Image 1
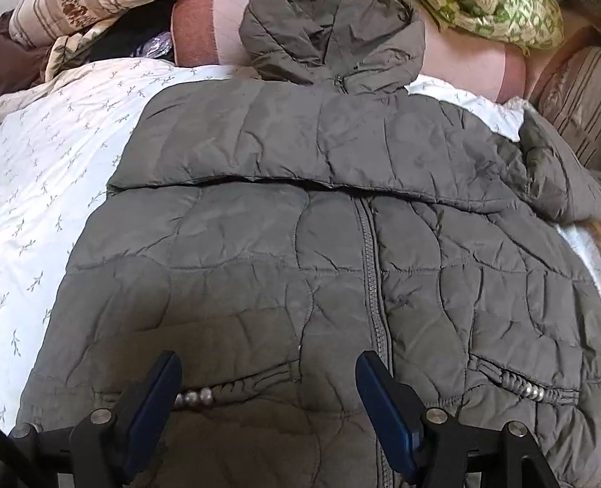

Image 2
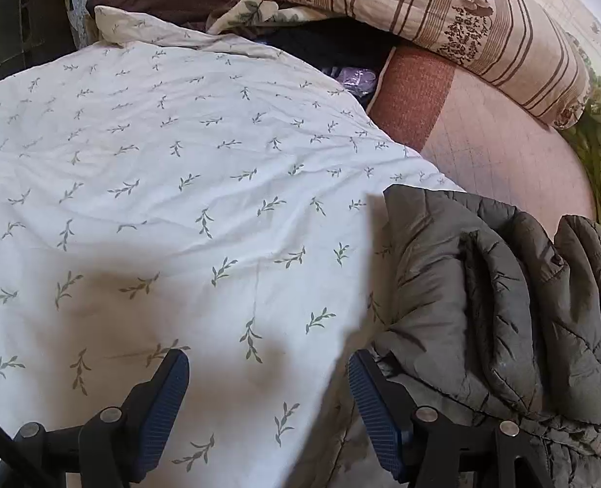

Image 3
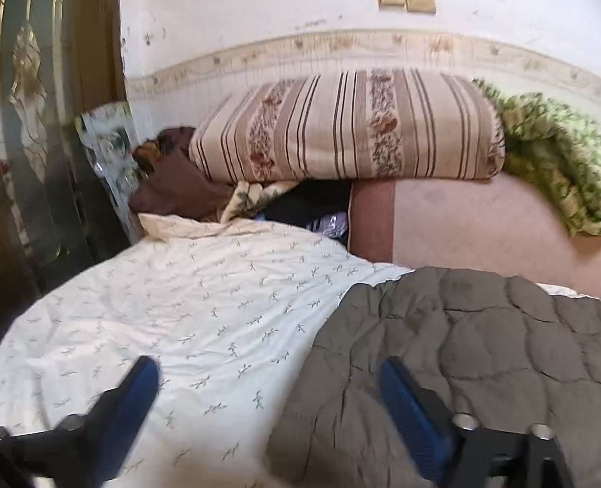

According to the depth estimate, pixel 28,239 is 66.8 cm from the camera.
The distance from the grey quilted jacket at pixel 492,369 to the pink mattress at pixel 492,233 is 43.9 cm.
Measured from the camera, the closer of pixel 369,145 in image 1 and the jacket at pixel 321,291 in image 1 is the jacket at pixel 321,291 in image 1.
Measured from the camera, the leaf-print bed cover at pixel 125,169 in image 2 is 22.6 cm away.
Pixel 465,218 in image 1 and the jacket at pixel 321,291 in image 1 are 16.1 cm apart.
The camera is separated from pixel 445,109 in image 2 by 42.0 cm.
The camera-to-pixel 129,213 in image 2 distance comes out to 19.9 cm.
